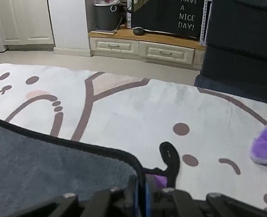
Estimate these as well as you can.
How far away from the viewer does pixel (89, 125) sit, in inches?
10.0 in.
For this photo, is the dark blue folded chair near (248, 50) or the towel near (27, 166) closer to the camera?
The towel.
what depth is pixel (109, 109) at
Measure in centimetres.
27.7 cm.
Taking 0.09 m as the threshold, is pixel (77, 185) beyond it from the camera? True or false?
True.
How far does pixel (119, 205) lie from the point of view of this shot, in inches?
3.5 in.
